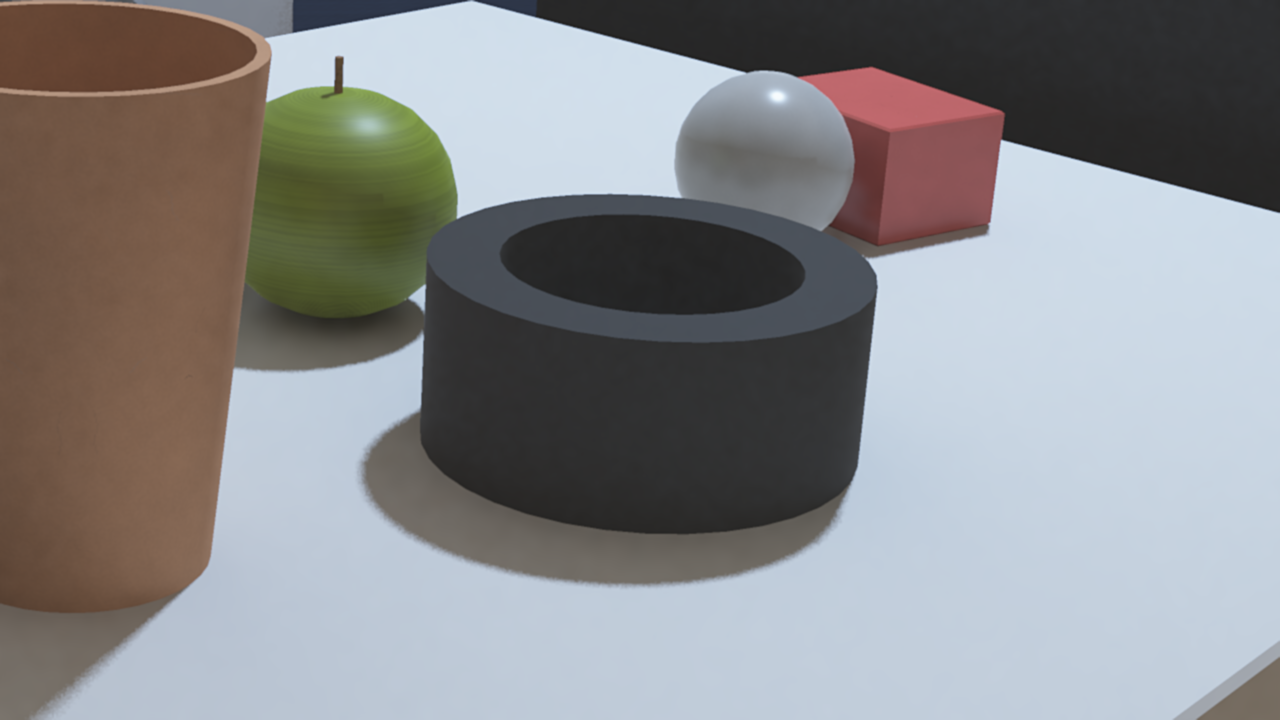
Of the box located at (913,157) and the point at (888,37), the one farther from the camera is the point at (888,37).
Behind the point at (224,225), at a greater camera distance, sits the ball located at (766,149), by 24.0 centimeters.
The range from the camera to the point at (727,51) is 104.8 centimeters.
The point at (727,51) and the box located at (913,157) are 29.7 centimeters apart.
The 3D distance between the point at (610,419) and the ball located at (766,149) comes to 19.8 centimeters.
